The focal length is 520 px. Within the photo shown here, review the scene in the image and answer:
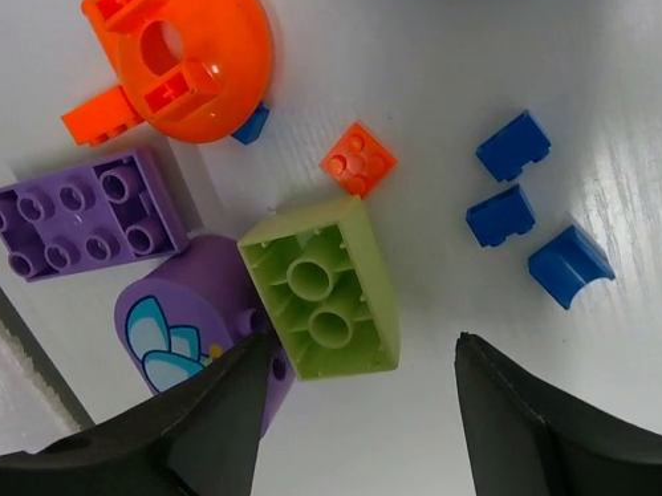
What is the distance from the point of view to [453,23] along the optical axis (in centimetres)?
12.5

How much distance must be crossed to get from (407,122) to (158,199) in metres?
0.073

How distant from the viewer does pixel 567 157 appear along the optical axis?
0.425 ft

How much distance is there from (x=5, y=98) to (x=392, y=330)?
141mm

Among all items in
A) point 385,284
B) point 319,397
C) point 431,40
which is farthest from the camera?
point 319,397

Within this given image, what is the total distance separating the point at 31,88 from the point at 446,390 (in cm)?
16.2

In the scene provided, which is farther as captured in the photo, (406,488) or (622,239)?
(406,488)

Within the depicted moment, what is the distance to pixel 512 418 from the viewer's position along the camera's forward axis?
3.49 inches

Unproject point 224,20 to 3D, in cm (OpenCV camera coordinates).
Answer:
(-2.6, -5.6, 13.3)

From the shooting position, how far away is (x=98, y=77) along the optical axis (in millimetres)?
160

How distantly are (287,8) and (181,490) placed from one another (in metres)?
0.113

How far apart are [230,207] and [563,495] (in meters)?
0.125

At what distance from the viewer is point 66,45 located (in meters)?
0.159

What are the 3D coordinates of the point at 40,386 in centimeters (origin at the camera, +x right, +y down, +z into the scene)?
(-12.2, 5.9, 22.5)

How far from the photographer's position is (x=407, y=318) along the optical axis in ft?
0.534

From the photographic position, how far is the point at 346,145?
5.65 inches

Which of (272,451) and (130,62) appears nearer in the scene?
(130,62)

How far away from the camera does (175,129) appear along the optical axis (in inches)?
5.63

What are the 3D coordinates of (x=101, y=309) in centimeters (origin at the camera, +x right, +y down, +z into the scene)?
(-8.6, 2.3, 20.0)

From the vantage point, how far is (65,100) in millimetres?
167

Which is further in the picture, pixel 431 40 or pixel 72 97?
pixel 72 97

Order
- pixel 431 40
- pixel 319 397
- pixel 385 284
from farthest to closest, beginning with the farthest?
pixel 319 397
pixel 385 284
pixel 431 40
